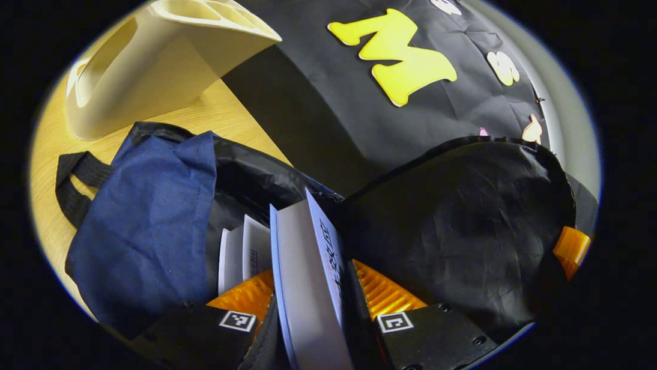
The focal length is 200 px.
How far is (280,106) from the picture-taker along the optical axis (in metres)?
0.43

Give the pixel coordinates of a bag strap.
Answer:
(71, 181)

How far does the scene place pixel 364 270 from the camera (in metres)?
0.12

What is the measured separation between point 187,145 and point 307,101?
366mm

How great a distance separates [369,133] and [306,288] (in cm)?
46.5

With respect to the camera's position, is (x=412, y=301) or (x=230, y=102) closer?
(x=412, y=301)

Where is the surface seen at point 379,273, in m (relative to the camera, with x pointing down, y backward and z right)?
(0.068, -0.113, 0.036)

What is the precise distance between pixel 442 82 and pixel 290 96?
45.7 cm

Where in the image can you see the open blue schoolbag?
(146, 229)

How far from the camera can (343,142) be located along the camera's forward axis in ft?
1.59

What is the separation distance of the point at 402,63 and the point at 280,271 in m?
0.58

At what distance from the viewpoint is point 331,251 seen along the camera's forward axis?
0.12m

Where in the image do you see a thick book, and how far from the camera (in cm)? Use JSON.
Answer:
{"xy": [311, 283], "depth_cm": 8.8}

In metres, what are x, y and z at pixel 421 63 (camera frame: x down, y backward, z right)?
(-0.401, -0.395, 0.277)

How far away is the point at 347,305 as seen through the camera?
0.09 metres

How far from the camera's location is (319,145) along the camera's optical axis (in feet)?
1.59

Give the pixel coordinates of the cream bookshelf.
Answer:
(159, 60)

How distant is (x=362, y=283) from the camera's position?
0.10 m

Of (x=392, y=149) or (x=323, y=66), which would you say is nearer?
(x=323, y=66)

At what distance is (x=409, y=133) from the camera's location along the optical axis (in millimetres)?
487

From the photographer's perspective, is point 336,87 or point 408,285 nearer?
point 408,285
